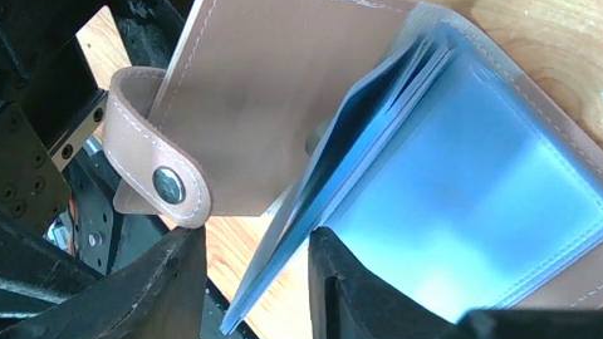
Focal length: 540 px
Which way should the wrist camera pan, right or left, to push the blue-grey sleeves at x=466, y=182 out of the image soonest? left
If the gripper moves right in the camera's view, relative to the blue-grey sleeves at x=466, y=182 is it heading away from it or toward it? toward it
